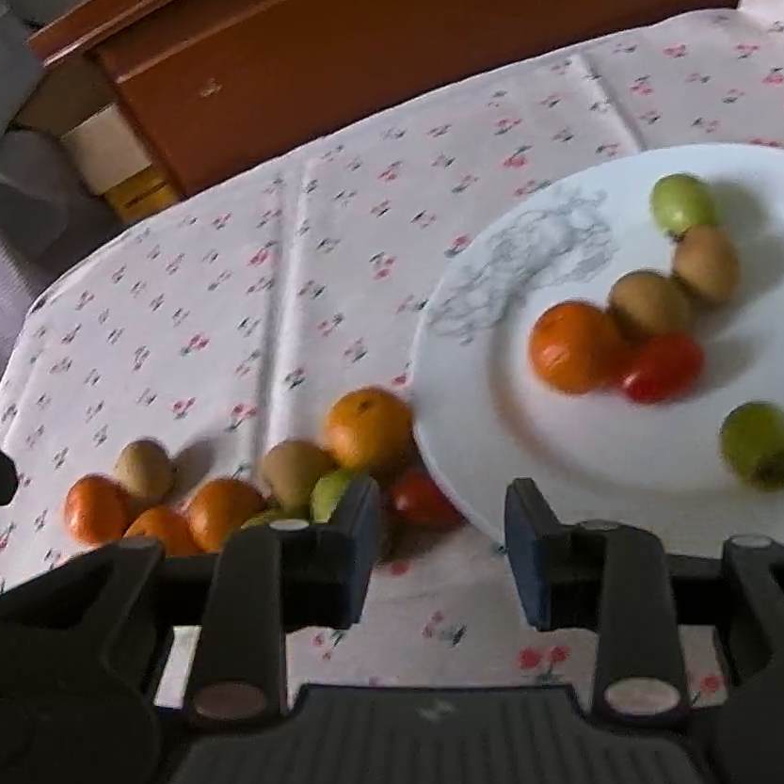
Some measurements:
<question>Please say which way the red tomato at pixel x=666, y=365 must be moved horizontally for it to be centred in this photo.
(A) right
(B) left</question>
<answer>B</answer>
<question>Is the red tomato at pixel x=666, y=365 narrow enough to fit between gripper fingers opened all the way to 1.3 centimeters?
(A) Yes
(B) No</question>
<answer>B</answer>
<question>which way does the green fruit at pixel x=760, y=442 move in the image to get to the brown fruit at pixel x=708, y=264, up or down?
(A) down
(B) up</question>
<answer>B</answer>
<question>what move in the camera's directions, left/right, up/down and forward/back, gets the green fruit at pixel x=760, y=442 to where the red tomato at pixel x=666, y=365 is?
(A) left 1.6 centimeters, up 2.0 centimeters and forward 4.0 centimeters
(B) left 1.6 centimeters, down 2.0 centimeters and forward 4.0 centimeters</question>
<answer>A</answer>
